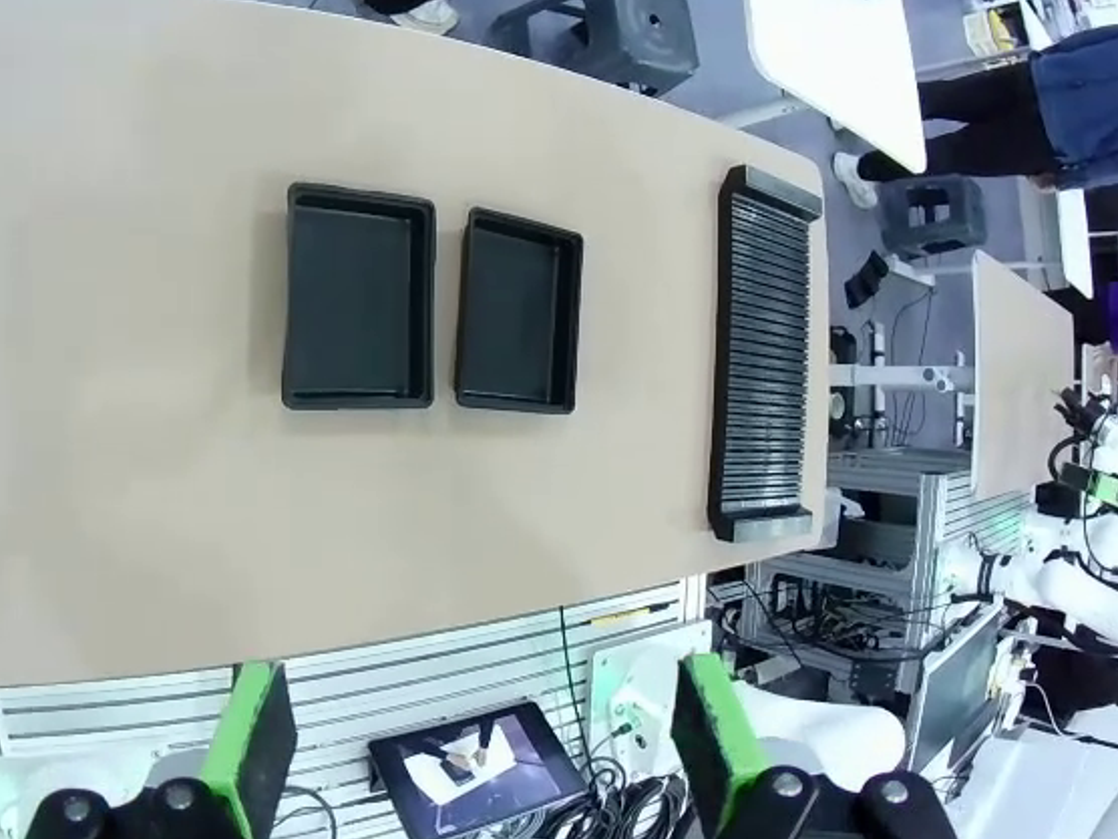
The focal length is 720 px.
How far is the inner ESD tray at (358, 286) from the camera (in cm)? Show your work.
True size ≈ 12.9 cm
Edges: (287, 296), (430, 298)
Size in pixels = sqrt((430 - 287)^2 + (298 - 296)^2) = 143 px
Distance from the camera = focal length * true size / size in pixels = 720 * 12.9 / 143 = 65.0 cm
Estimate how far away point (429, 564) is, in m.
0.69
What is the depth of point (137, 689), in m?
0.68
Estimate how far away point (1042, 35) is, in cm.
205.9
